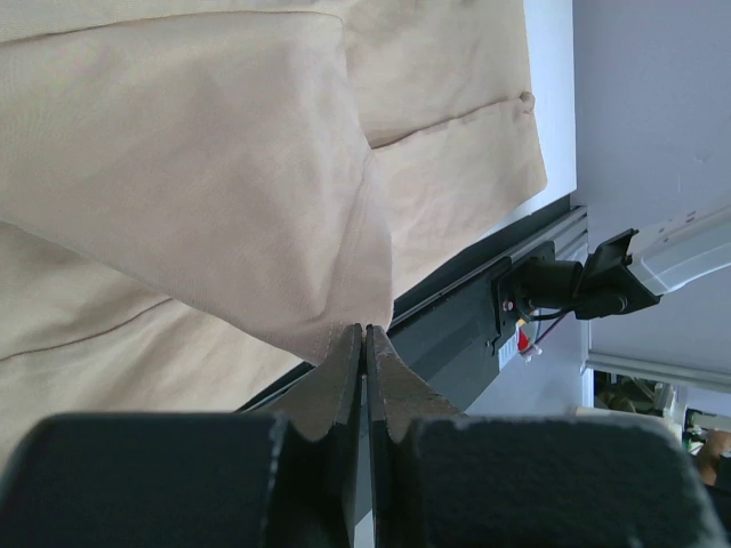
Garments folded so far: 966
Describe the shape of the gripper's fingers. They are wide at the base and taper to narrow tips that meet in the middle.
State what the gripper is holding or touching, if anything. A piece of beige fabric
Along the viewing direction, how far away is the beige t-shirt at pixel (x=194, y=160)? Approx. 21.2 centimeters.
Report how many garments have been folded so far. 966 garments
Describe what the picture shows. A dark two-fingered gripper meets the edge of a beige garment or cloth spread on a white surface, with a black and white mechanical arm part to the right.
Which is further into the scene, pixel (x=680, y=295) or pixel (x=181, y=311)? Pixel (x=680, y=295).
